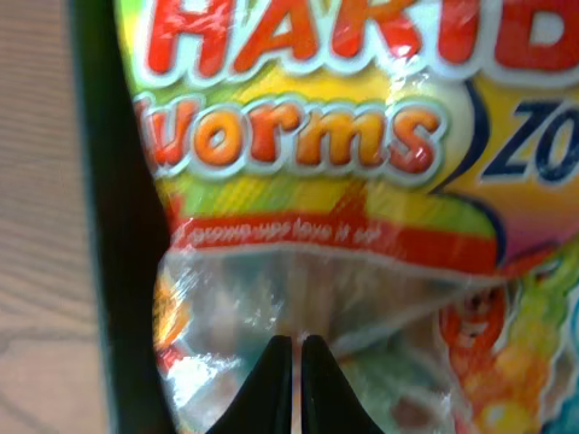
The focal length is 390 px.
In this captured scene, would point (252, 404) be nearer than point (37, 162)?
Yes

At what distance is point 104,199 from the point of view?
7.07 inches

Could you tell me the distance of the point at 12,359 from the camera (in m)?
0.21

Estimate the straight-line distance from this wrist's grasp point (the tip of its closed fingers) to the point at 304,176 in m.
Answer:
0.06

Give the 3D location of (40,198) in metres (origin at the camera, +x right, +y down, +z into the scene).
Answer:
(-0.117, -0.009, 0.185)

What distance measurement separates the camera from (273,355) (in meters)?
0.08

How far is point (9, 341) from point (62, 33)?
157mm

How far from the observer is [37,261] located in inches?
7.54

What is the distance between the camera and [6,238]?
0.19m

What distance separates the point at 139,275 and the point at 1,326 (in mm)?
86

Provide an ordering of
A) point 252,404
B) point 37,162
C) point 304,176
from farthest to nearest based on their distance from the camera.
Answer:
point 37,162 → point 304,176 → point 252,404

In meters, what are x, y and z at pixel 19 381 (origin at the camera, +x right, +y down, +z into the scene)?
(-0.144, 0.088, 0.208)

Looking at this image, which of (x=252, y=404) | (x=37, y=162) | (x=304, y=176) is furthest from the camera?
(x=37, y=162)

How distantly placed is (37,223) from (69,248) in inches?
0.78

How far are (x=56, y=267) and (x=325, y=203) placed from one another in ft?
0.47

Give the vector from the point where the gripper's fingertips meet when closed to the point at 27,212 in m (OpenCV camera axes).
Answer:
(-0.126, -0.036, 0.093)

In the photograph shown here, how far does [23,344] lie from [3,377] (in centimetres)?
2.7

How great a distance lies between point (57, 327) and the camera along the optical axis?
19.7cm

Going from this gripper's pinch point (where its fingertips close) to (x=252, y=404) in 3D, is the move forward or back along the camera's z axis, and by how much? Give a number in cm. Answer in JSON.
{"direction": "back", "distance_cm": 3.4}

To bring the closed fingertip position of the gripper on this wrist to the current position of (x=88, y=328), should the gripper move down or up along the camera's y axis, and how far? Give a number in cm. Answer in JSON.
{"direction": "down", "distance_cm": 2.1}

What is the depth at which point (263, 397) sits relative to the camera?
6.4 cm

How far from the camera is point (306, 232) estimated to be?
0.402 feet

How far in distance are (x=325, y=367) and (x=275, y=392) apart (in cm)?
1.2

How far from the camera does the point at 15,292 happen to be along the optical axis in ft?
0.65

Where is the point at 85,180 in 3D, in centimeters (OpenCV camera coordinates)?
(-9.3, -1.7, 17.8)

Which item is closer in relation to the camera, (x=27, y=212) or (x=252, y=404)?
(x=252, y=404)
